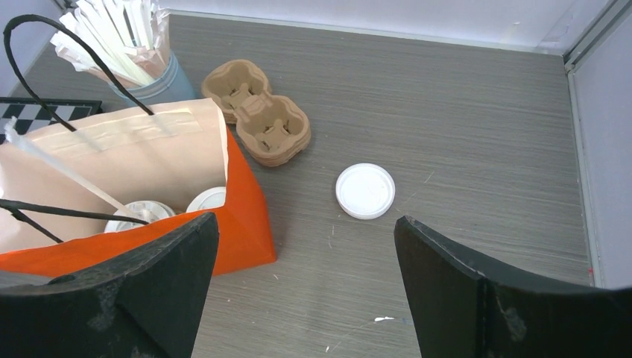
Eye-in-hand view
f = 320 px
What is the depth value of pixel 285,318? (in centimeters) 46.5 cm
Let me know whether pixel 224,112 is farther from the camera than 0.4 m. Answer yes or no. yes
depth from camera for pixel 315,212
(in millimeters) 530 mm
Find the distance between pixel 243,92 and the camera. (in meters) 0.599 m
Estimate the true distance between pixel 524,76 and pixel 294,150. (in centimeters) 48.0 cm
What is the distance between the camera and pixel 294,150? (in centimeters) 51.3 cm
